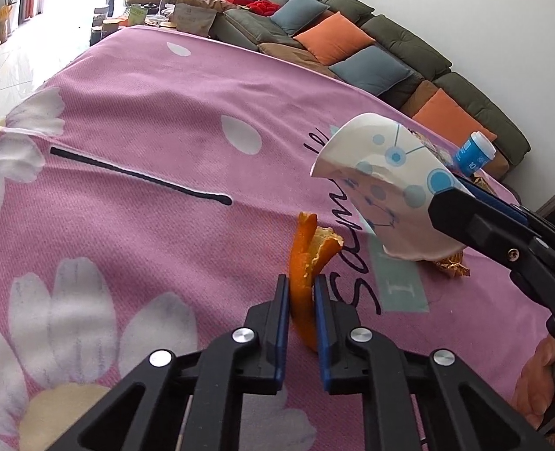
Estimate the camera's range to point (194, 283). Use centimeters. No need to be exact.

That's 11 cm.

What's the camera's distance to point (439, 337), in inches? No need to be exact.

Maybe 6 in.

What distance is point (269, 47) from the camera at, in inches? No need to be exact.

Point (269, 47) sits about 54 in away.

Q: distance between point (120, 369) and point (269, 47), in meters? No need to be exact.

Estimated: 1.72 m.

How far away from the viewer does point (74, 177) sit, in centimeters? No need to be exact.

Approximately 11 cm.

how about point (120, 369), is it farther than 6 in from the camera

No

